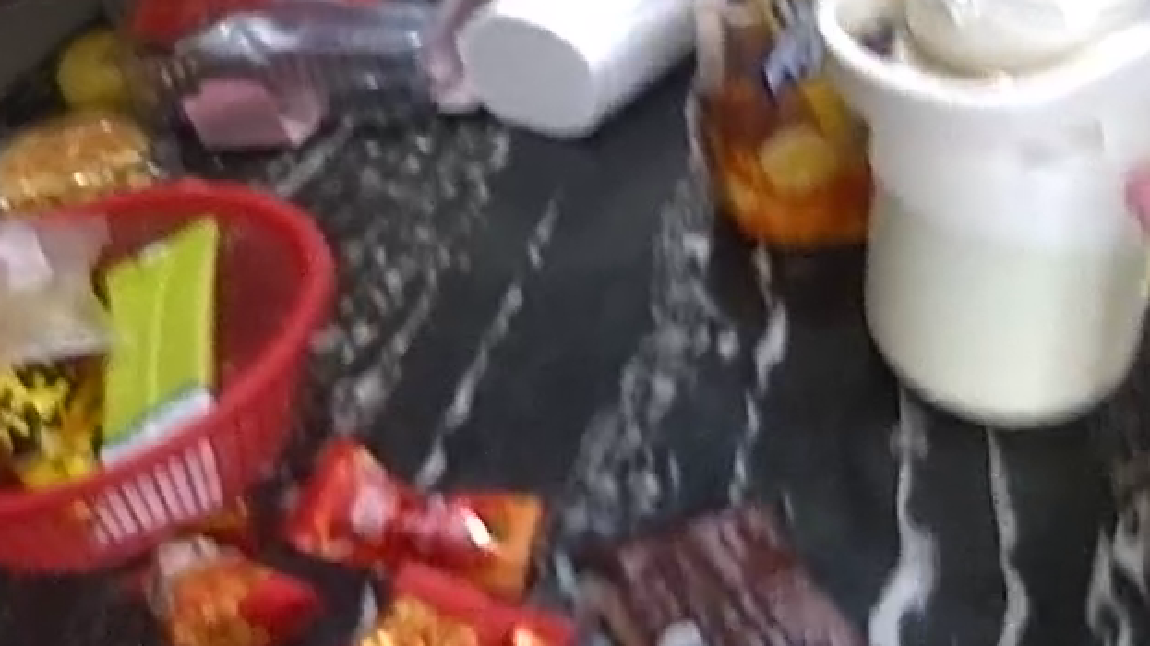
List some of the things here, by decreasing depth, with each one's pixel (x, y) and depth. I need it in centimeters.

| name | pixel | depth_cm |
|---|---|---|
| green snack packet | [159, 299] | 40.0 |
| red snack packet | [351, 510] | 34.1 |

